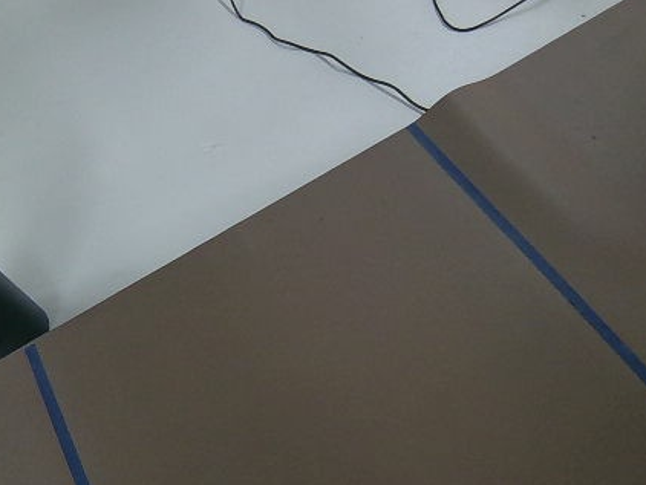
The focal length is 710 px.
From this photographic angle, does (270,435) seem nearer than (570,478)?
No

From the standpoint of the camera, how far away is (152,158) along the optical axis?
85.4 centimetres

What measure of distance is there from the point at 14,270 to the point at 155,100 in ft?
0.891

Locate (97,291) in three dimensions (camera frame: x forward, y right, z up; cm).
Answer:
(76.2, -24.2, -5.3)

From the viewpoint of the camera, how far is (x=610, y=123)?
0.644m

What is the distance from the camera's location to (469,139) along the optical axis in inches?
26.00

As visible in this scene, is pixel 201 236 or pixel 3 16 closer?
pixel 201 236

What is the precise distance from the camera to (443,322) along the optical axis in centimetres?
56.6

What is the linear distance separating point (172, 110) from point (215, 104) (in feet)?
0.178

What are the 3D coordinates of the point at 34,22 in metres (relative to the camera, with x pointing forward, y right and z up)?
(1.031, -0.409, 0.312)

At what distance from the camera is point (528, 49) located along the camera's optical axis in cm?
85.3

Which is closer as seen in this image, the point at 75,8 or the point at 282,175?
the point at 282,175

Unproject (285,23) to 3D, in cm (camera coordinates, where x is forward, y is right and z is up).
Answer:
(94.6, -4.9, 28.4)

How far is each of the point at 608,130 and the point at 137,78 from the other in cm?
58.4

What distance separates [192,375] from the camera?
576 mm

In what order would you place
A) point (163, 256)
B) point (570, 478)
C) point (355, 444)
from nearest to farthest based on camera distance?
point (570, 478) → point (355, 444) → point (163, 256)

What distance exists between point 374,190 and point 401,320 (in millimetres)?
134

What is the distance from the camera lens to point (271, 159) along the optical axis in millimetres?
823

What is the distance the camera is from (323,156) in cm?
81.4

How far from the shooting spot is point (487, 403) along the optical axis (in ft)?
1.720

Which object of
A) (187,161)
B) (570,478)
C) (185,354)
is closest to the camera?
(570,478)

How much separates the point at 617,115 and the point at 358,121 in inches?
11.50

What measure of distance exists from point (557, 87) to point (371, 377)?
334 millimetres
